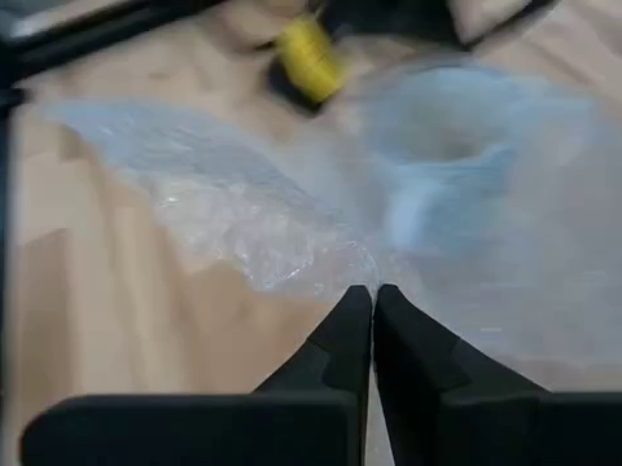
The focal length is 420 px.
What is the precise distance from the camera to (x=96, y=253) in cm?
36.7

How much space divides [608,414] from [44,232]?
0.45 metres

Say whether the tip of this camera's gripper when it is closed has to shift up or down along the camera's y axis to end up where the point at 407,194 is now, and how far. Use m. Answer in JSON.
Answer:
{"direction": "up", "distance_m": 0.050}

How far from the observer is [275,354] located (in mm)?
282

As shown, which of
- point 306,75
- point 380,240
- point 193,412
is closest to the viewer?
point 193,412

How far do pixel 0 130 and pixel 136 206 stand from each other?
25.8 cm

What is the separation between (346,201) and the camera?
1.131 feet

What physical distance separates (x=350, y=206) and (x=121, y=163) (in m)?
0.24

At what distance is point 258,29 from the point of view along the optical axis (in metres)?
0.53

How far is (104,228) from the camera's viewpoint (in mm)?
383

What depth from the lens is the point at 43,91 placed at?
0.55 meters

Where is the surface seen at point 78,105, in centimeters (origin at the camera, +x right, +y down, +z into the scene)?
(-27.4, -15.1, 51.0)

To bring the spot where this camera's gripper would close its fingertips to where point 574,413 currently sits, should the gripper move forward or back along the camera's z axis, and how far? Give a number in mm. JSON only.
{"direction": "back", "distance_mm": 75}

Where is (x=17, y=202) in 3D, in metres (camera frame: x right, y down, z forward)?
(-0.288, -0.030, 0.427)

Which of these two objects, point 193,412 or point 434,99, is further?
point 434,99

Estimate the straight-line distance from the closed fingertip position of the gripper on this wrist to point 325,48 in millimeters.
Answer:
165

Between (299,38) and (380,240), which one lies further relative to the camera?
(380,240)

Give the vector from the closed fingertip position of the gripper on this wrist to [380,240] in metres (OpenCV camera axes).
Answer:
(0.036, -0.013, 0.209)

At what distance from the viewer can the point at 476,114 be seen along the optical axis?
37.2 cm

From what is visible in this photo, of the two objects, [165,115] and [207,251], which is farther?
[165,115]

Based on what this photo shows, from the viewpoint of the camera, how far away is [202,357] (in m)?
0.29

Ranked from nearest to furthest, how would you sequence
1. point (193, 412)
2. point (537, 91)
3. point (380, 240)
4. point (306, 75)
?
point (193, 412)
point (306, 75)
point (380, 240)
point (537, 91)

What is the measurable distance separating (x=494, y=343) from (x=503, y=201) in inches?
4.54

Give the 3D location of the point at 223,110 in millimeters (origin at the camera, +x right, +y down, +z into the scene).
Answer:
(-91, -129, 448)

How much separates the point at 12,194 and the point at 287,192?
11.33 inches

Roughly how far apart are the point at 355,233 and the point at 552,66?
263 millimetres

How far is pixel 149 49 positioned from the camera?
55.4cm
